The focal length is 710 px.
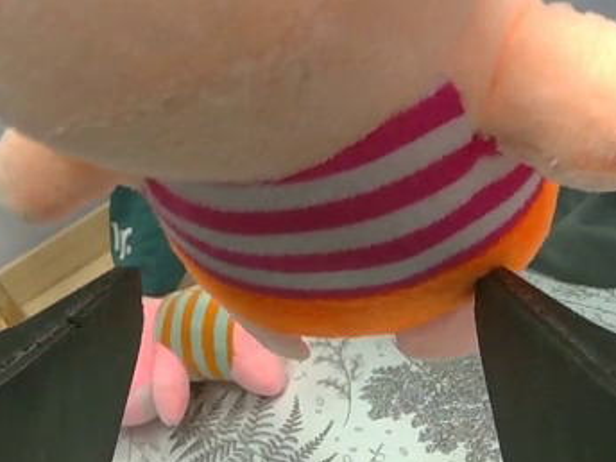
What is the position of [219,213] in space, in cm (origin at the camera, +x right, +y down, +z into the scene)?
(-1.5, -0.3, 12.0)

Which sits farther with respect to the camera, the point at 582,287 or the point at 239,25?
the point at 582,287

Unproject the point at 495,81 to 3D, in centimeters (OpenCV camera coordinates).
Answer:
(2.9, -2.3, 10.7)

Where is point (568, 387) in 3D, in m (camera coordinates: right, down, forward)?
(0.036, 0.022, 0.098)

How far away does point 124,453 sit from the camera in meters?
0.53

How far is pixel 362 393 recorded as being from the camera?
47.8 cm

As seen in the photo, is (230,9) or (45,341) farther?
(45,341)

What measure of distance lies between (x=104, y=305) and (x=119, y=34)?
6.1 cm

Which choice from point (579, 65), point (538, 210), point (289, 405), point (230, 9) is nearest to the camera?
point (230, 9)

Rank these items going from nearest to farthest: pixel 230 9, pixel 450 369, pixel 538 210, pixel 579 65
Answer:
pixel 230 9 < pixel 579 65 < pixel 538 210 < pixel 450 369

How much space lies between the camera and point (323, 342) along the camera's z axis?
540 millimetres

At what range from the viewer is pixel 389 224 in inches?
4.60

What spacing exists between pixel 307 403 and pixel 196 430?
87mm

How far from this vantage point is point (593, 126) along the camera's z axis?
0.320 feet

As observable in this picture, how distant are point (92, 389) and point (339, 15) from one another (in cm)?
7.6

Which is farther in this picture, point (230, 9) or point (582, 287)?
point (582, 287)

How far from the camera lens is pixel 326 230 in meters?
0.12

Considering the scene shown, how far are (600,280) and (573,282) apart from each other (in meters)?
0.02

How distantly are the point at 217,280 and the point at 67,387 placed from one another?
0.139ft

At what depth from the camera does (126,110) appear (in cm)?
8.6

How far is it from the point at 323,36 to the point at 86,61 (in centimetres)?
2.8

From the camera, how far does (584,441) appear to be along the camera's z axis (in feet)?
0.30

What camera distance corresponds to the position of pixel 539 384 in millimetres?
110
